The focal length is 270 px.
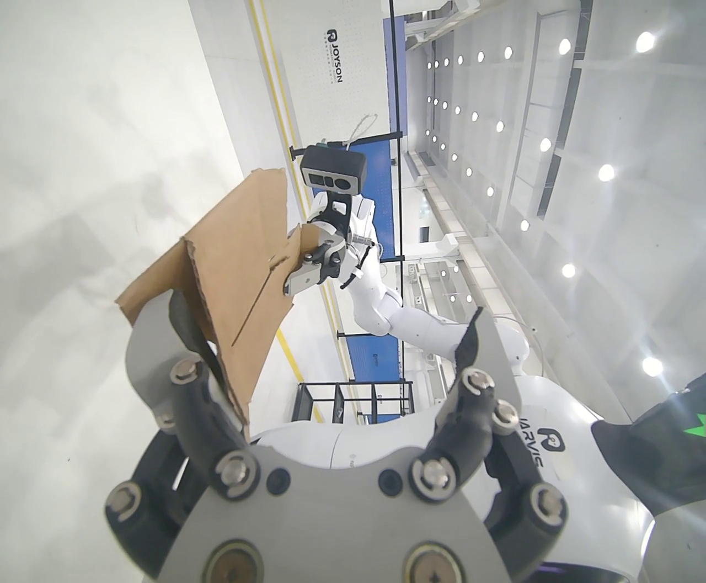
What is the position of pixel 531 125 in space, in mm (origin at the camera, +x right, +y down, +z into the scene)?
(3272, -2862, 4191)

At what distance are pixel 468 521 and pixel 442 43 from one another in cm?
827.0

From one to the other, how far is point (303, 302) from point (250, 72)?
2089 mm

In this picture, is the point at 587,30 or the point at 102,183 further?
the point at 587,30

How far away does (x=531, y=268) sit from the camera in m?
4.728

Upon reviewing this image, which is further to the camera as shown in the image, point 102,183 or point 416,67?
point 416,67

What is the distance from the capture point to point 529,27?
12.271ft

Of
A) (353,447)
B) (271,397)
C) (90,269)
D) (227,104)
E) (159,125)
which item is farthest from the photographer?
(271,397)

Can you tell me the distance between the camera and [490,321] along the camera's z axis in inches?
4.18

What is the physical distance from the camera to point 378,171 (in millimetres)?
2846

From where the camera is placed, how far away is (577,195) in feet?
12.051

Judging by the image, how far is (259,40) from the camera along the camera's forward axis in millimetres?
2167

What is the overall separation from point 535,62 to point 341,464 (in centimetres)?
612.4

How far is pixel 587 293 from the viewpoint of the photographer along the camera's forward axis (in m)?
3.727

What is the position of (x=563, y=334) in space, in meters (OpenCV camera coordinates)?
(3.678, 0.628, 4.123)

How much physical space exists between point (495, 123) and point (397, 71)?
13.025ft

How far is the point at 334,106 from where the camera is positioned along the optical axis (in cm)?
250.8
